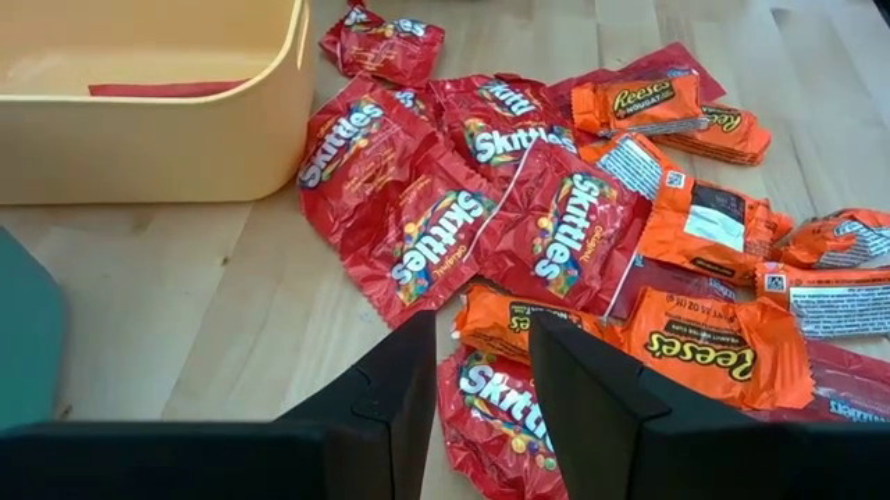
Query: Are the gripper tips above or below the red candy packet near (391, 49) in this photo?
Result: below
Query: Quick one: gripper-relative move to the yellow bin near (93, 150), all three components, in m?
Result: left 0.156 m / up 0.033 m / forward 0.089 m
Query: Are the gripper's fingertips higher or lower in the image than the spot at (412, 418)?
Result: higher
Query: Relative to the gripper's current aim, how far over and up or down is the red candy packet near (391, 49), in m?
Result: left 0.048 m / up 0.081 m
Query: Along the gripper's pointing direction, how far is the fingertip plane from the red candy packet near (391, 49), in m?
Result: 0.217 m
